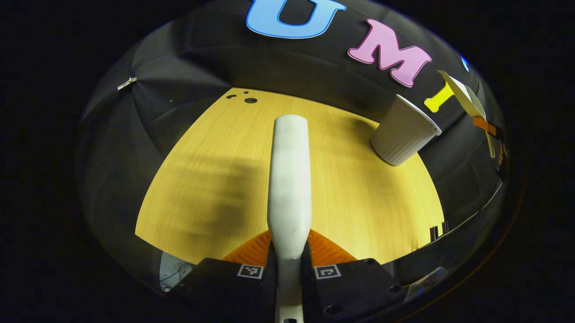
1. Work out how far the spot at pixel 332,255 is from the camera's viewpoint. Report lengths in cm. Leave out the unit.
8.2
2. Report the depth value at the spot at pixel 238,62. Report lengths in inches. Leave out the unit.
15.9
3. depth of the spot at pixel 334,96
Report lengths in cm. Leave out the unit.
53.2
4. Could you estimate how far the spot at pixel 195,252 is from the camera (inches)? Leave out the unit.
6.1
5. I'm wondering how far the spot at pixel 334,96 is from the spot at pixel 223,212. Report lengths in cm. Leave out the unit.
60.6
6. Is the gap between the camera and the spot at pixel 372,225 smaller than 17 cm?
no
